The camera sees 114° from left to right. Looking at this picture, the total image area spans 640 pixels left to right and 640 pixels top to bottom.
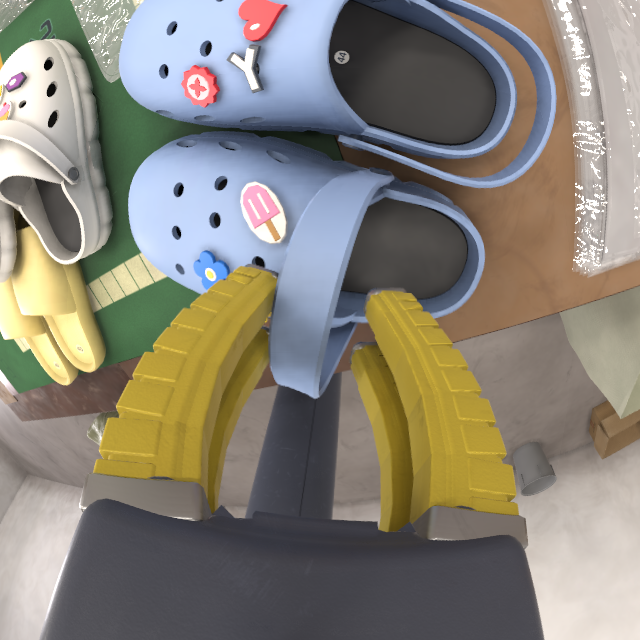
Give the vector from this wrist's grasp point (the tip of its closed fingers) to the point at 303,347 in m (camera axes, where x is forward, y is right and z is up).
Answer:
(-0.015, -0.006, -0.009)

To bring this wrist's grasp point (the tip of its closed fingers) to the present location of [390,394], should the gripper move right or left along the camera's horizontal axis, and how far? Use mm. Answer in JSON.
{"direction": "right", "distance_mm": 29}

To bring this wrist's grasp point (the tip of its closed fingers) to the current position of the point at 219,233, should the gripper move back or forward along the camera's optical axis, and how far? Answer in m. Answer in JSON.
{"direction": "forward", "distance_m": 0.036}

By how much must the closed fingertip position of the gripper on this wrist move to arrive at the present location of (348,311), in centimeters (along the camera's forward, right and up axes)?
(9.7, 2.2, 0.9)

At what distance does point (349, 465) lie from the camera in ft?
5.840

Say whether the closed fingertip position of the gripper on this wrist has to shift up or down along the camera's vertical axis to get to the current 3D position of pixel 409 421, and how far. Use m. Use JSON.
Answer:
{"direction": "down", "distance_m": 0.029}

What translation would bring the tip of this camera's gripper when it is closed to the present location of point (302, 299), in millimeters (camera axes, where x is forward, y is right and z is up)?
(-24, -6, 10)

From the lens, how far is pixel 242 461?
187.3 cm

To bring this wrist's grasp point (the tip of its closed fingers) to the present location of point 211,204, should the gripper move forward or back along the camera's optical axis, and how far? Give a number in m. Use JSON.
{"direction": "forward", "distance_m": 0.031}

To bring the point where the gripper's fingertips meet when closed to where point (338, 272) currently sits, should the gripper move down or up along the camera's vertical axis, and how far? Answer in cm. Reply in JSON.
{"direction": "up", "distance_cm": 1.9}

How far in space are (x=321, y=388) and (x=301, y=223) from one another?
0.097 m

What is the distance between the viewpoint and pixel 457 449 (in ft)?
0.232

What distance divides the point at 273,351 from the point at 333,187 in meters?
0.076

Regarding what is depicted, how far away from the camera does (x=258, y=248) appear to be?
17.8 cm

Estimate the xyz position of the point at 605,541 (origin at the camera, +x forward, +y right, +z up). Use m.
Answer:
(1.029, 1.689, -1.311)

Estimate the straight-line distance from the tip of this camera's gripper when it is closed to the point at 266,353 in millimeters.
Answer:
27

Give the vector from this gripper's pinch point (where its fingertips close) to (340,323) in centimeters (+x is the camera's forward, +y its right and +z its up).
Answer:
(7.8, 1.5, 0.0)

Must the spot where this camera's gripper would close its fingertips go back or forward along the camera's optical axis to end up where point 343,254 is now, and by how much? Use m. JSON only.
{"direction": "back", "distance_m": 0.031}

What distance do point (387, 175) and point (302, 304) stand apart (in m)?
0.116

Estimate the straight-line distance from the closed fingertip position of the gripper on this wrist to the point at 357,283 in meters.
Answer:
0.122
